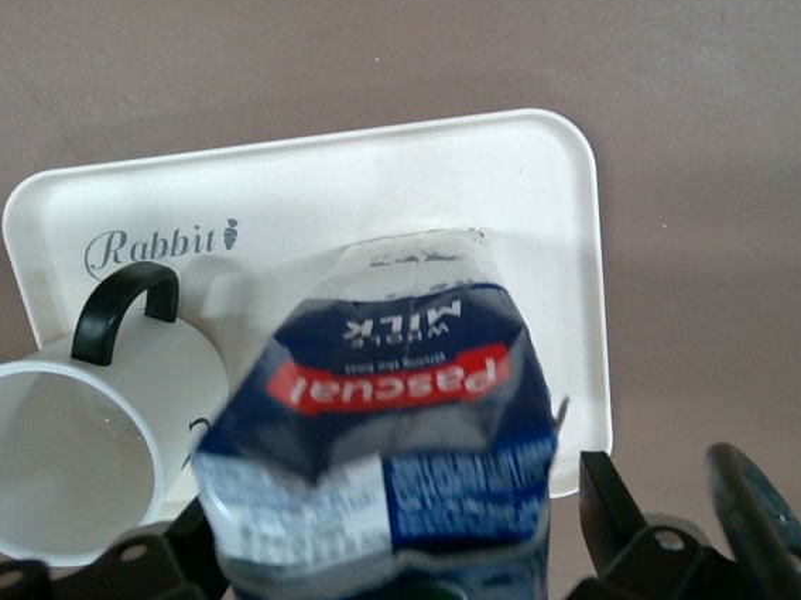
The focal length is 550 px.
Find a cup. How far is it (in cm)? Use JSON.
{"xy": [102, 429], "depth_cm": 29.6}
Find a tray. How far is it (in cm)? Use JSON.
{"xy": [249, 222], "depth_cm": 28.9}
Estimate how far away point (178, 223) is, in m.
0.29
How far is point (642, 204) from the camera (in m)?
0.29
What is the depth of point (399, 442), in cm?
10.0
